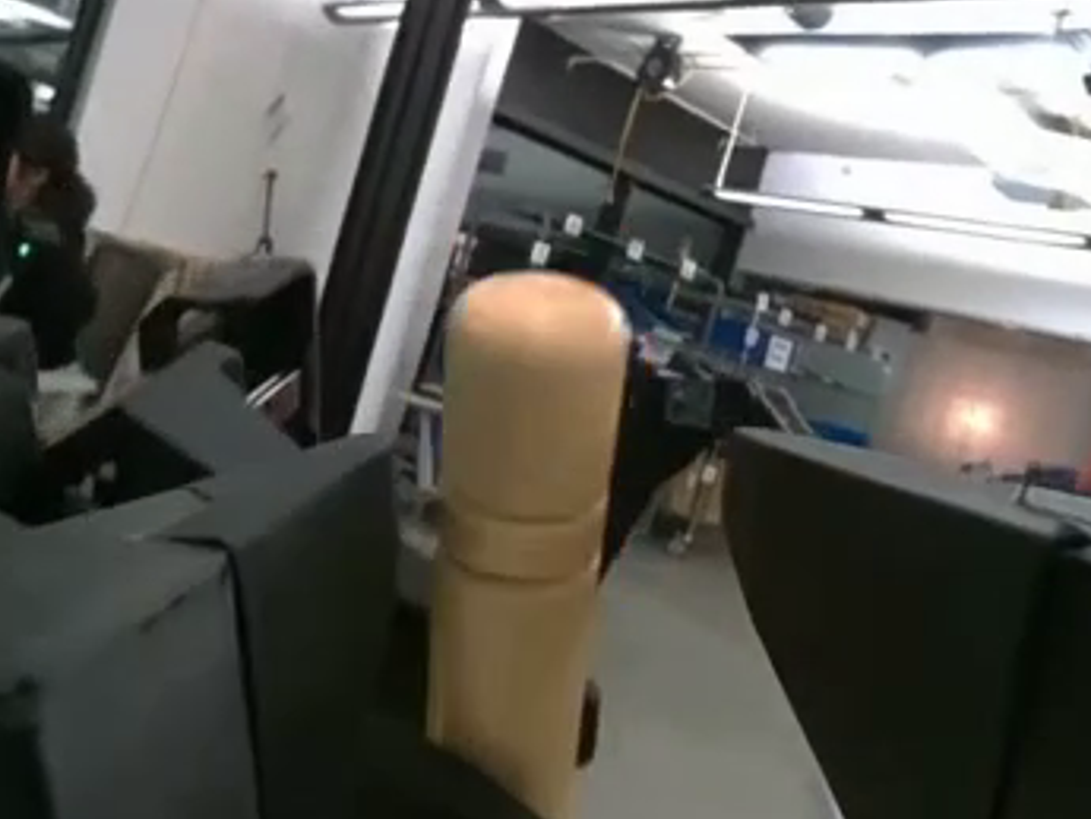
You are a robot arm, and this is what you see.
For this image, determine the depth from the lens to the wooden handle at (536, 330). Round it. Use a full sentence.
The range from the camera to the wooden handle at (536, 330) is 10 cm.

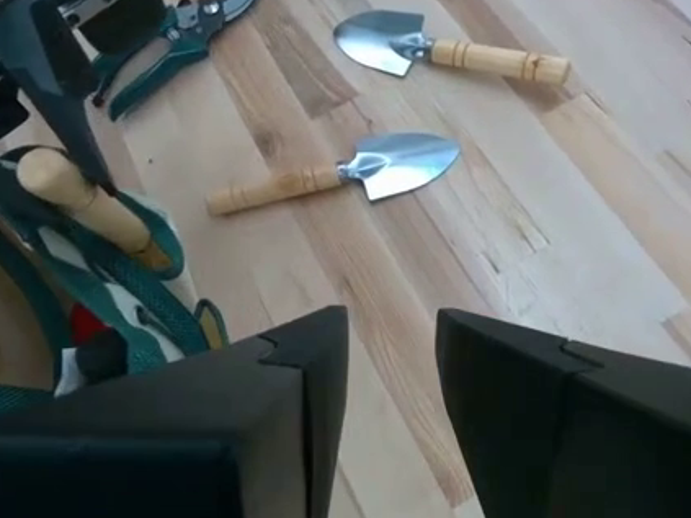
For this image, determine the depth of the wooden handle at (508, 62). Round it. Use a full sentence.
The range from the camera to the wooden handle at (508, 62) is 35 cm.

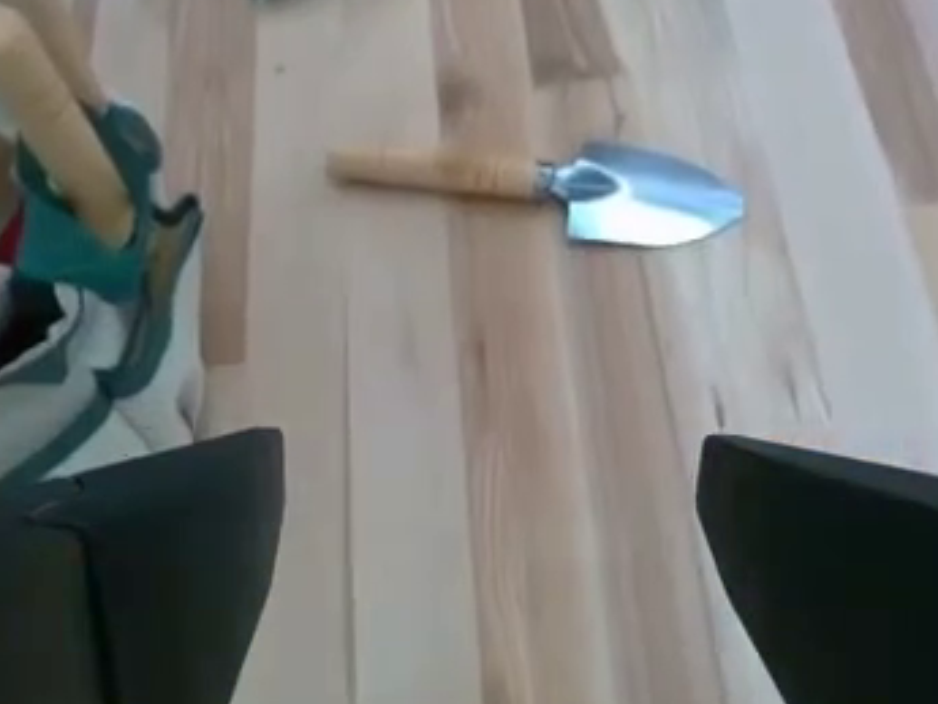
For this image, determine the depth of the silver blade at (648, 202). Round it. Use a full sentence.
The range from the camera to the silver blade at (648, 202) is 35 cm.

